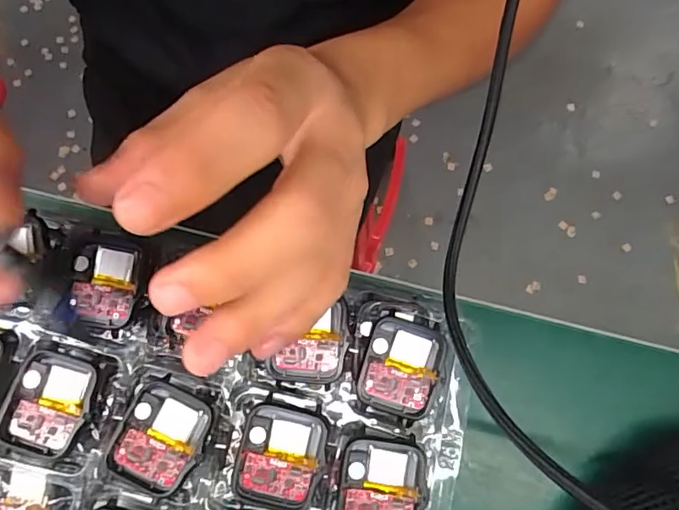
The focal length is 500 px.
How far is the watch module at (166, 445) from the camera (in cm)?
22.3
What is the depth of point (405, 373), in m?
0.235
